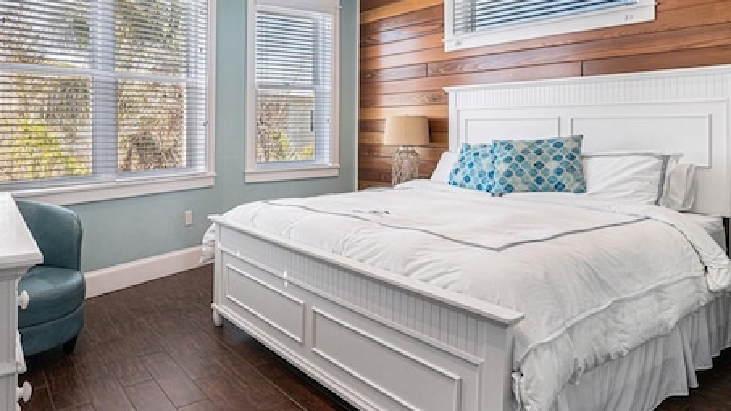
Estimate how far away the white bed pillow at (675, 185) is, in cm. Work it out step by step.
Opposite edges: (686, 162), (675, 210)
Physical span ~ 27.7 cm
Apparent span = sqrt((686 - 675)**2 + (210 - 162)**2) = 49 px
Focal length ~ 500 px
Depth = focal length * physical span / apparent span = 500 * 27.7 / 49 = 282.7 cm
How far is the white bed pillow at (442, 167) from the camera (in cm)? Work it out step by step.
Opposite edges: (451, 150), (437, 182)
Physical span ~ 26.6 cm
Apparent span = sqrt((451 - 437)**2 + (182 - 150)**2) = 35 px
Depth = focal length * physical span / apparent span = 500 * 26.6 / 35 = 380.0 cm
